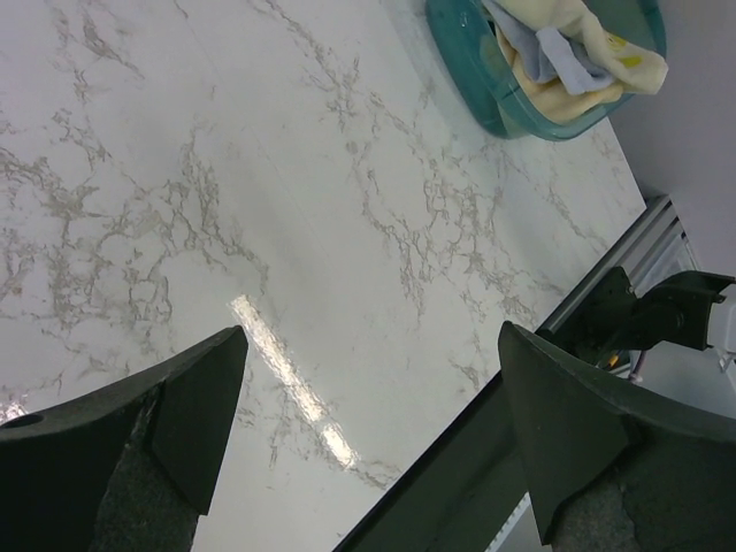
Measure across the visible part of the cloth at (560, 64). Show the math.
Physical size: about 13.8 cm
Opposite edges: (495, 24), (600, 89)
Apparent size = sqrt((600 - 495)^2 + (89 - 24)^2) = 123 px
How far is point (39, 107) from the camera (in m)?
0.30
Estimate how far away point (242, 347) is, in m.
0.15
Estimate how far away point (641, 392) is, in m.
0.09
